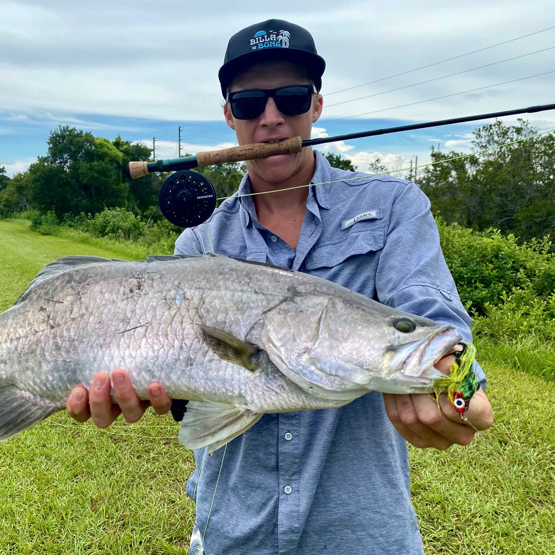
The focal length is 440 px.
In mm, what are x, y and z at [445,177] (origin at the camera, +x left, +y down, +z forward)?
(-10337, -6152, 27062)

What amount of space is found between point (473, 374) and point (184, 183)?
1.59 meters

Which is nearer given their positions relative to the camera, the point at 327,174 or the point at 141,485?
the point at 327,174

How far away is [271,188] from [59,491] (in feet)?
10.3

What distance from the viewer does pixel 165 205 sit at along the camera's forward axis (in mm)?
2229

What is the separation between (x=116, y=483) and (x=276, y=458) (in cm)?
254

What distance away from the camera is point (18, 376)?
2.04m

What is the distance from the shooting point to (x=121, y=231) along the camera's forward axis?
23984mm

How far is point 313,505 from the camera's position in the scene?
1896 millimetres

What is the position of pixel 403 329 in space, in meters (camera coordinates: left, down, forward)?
(-0.47, 0.19, 1.63)

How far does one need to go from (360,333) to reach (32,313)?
149 cm

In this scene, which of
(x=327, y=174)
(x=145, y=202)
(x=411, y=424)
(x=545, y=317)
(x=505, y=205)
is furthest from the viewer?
(x=145, y=202)

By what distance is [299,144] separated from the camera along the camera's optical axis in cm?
220

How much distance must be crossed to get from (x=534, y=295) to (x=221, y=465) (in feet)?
23.5

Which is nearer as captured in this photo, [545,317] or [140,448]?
[140,448]

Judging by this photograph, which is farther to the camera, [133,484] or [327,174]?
[133,484]

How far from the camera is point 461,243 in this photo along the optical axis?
27.5 ft

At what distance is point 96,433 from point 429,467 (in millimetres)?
3295

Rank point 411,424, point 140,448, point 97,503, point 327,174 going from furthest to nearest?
point 140,448, point 97,503, point 327,174, point 411,424

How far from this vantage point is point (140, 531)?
331 cm

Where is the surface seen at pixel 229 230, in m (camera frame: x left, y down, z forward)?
(0.26, -0.25, 2.35)

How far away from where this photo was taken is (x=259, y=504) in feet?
6.31

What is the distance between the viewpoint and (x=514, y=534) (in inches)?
122
